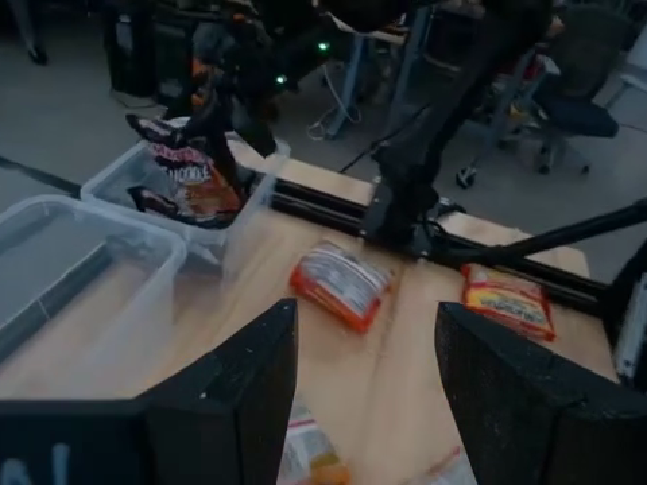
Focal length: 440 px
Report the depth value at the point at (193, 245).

Approx. 462 mm

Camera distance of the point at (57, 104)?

Approx. 2645 mm

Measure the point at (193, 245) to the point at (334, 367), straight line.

Approx. 227 mm

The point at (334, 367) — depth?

Approx. 539 mm

